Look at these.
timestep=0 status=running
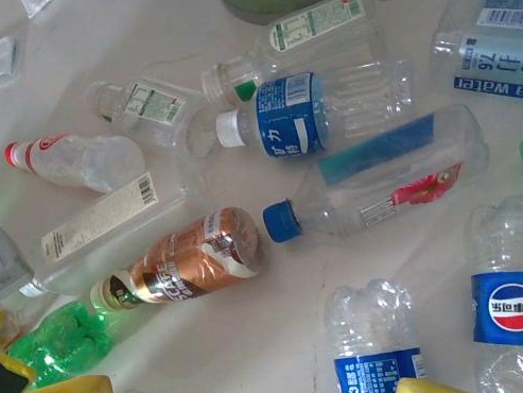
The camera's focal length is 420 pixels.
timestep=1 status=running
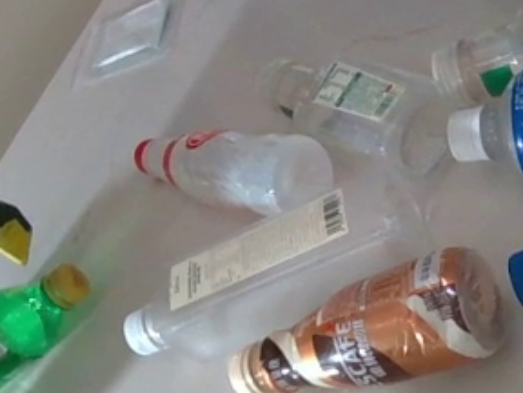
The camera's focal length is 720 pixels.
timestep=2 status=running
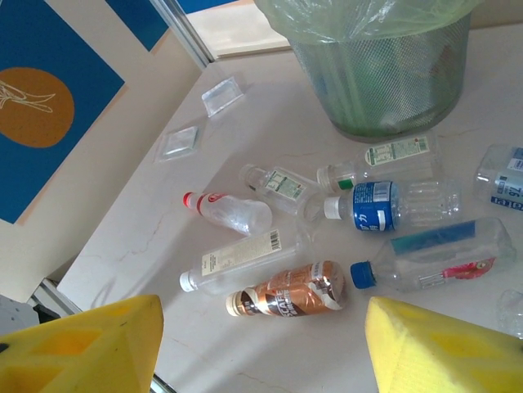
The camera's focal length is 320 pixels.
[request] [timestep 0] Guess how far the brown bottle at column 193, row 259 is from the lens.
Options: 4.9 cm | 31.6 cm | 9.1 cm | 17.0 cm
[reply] 31.6 cm
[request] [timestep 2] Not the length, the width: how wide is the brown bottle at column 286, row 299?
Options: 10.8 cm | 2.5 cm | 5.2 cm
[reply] 5.2 cm
